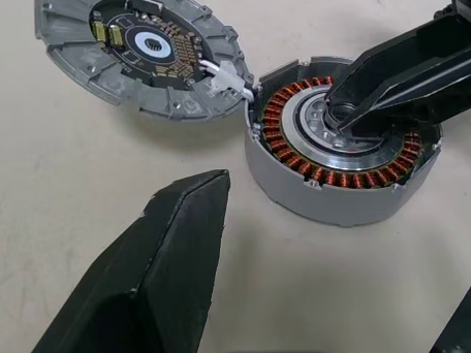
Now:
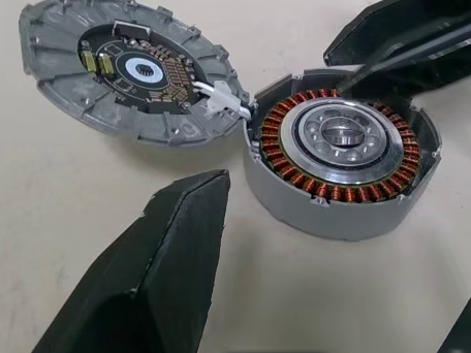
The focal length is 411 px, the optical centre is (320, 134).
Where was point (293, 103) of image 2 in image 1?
[298, 89]
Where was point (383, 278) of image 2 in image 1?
[382, 265]
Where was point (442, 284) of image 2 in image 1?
[440, 273]
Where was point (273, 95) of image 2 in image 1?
[278, 79]
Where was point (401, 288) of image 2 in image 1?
[399, 276]
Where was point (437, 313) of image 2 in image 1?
[434, 301]
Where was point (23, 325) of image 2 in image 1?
[34, 302]
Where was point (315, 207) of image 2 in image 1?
[317, 196]
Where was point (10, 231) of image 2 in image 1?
[20, 212]
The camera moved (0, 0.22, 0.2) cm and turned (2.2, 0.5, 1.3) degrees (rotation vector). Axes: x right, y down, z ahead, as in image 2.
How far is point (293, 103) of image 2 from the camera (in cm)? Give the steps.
In image 1: (298, 89)
Lens distortion: small
With the camera's turn undone = (298, 89) rotated by (-2.2, -0.5, -1.3) degrees = (294, 105)
Disparity in y = 105 - 103 = 2 px, too small to triangulate
Depth by eye ≈ 18.5 cm
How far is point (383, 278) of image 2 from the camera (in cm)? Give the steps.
In image 1: (382, 265)
Lens distortion: small
With the camera's turn undone = (382, 265) rotated by (-2.2, -0.5, -1.3) degrees = (382, 281)
Disparity in y = 281 - 278 = 3 px, too small to triangulate
Depth by eye ≈ 16.9 cm
